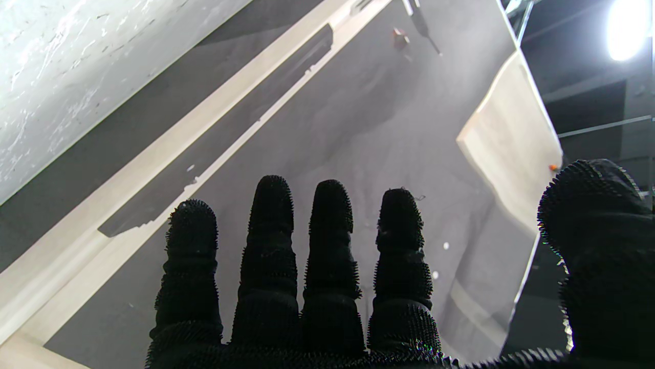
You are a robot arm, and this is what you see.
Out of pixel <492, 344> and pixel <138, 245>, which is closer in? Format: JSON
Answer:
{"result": "pixel <138, 245>"}
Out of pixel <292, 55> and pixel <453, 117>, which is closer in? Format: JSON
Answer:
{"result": "pixel <292, 55>"}
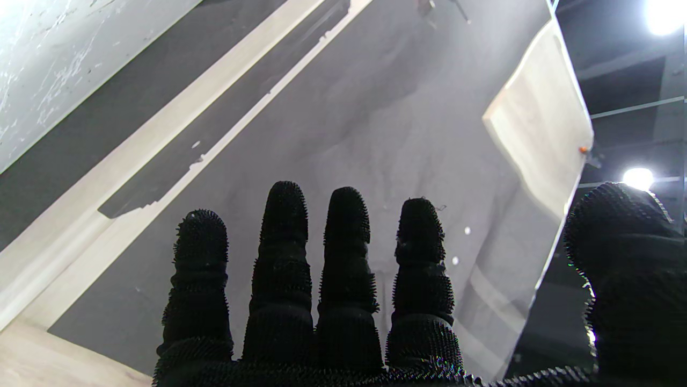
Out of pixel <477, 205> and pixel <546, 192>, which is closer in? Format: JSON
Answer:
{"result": "pixel <477, 205>"}
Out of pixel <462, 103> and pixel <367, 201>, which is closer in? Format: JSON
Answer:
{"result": "pixel <367, 201>"}
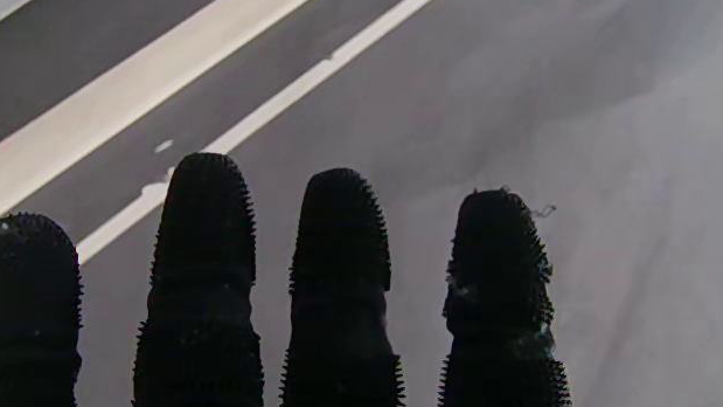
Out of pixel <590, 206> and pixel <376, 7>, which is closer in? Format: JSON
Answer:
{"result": "pixel <376, 7>"}
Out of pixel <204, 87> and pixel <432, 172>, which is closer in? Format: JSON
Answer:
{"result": "pixel <204, 87>"}
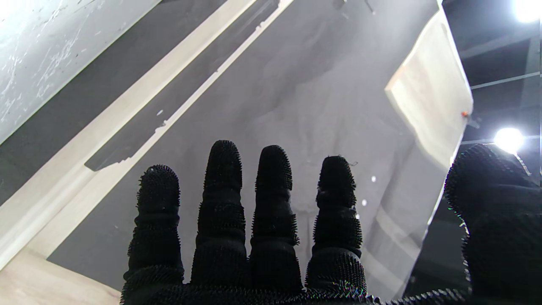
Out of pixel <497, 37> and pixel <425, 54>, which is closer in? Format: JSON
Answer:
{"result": "pixel <425, 54>"}
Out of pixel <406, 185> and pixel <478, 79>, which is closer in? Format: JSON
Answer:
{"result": "pixel <406, 185>"}
